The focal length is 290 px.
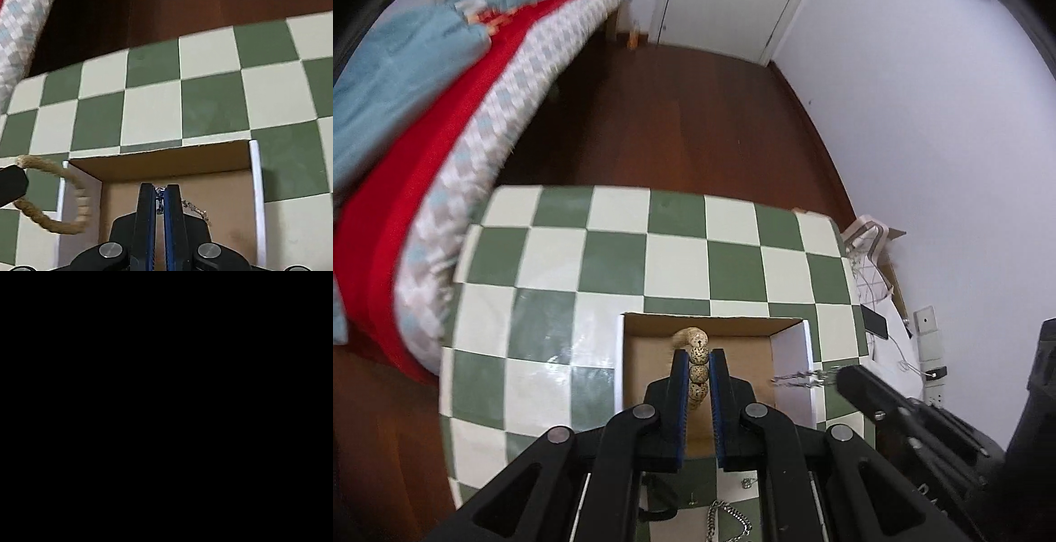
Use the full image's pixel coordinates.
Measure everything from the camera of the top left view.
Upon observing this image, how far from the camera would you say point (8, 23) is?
1.856 ft

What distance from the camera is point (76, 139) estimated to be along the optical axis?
1.218 feet

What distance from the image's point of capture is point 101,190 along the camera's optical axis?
32.7cm

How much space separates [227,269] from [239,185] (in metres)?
0.221

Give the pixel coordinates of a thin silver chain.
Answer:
[193,209]

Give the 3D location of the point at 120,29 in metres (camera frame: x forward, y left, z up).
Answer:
(1.108, 0.187, 0.424)

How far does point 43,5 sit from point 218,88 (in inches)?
21.64

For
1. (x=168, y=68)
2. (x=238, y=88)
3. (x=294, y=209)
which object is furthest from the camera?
(x=168, y=68)

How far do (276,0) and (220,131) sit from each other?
86.2cm

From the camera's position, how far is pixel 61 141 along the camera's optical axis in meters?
0.379

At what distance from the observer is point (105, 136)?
0.359m

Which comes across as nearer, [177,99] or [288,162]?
[288,162]

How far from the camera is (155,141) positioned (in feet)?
1.097

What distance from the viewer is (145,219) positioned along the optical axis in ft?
0.308

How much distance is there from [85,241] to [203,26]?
0.890 meters

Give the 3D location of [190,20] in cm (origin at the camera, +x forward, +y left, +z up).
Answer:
(101.3, -9.3, 42.1)

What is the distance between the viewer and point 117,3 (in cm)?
119.1

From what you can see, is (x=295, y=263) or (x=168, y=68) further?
(x=168, y=68)
